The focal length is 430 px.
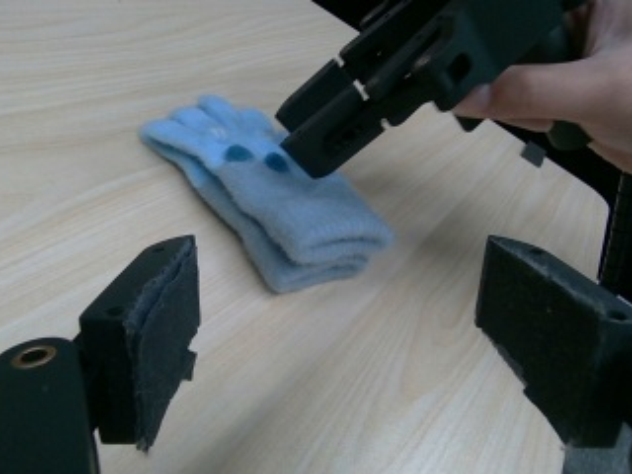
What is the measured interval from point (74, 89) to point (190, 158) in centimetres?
8.4

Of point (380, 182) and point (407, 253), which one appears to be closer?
point (407, 253)

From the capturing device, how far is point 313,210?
18.9 centimetres

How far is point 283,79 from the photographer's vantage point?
333mm

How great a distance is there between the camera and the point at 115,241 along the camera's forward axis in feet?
0.57

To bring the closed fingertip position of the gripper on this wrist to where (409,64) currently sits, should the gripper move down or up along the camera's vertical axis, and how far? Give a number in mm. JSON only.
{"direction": "up", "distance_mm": 70}

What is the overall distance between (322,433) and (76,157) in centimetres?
16.4

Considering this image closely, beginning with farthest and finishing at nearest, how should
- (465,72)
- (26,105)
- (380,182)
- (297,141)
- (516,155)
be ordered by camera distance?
(516,155) → (380,182) → (26,105) → (297,141) → (465,72)

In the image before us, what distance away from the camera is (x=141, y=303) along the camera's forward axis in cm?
7.1

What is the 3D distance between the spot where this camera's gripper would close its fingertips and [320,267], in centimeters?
7.8

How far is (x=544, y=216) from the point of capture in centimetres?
34.5

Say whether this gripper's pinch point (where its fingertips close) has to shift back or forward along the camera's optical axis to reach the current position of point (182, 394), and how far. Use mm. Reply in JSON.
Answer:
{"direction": "forward", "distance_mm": 30}

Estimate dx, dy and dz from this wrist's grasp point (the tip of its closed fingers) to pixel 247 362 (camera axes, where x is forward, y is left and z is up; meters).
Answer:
(0.047, 0.032, -0.040)

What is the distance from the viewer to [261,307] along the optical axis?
180mm

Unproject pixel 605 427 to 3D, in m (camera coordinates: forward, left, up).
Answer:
(0.071, -0.047, -0.031)

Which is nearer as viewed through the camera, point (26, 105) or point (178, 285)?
point (178, 285)

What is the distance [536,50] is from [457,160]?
173 millimetres

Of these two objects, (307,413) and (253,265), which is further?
(253,265)

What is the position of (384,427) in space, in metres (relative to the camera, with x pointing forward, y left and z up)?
(0.163, -0.026, -0.072)

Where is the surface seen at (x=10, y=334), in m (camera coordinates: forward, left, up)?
(0.135, 0.099, -0.032)

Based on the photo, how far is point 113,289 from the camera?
7.3cm

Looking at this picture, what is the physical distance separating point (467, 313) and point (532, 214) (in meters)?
0.15

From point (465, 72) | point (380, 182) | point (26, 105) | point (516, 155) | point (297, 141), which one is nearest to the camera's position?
point (465, 72)

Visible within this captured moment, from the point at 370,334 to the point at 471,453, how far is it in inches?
2.37

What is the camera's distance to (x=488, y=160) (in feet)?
1.24

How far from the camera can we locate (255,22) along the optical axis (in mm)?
392

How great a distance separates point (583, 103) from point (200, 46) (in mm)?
260
